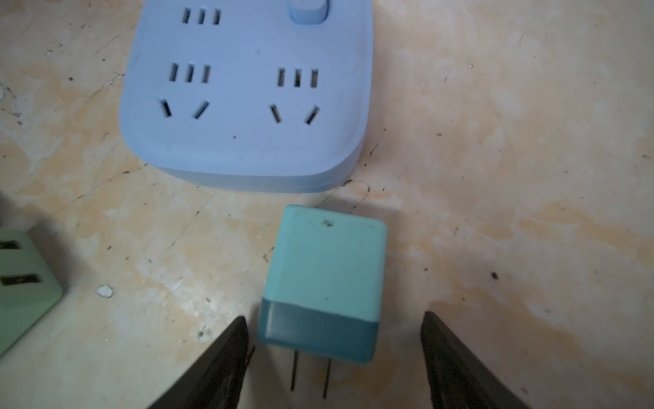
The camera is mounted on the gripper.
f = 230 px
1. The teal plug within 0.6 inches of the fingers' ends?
no
